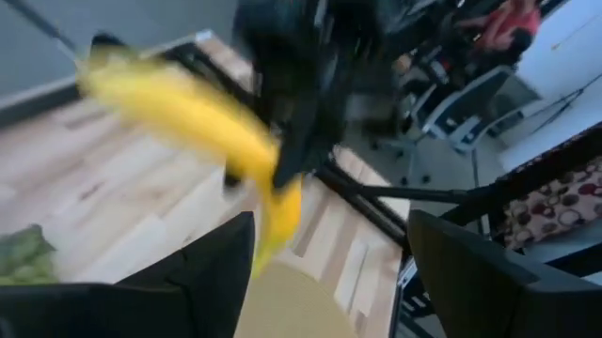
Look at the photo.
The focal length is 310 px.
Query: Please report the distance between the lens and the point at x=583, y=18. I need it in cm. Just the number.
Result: 375.6
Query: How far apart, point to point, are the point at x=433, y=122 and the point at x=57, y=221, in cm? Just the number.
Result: 243.0
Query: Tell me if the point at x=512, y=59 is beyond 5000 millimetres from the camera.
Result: No.
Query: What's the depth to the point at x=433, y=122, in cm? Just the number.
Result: 237.9
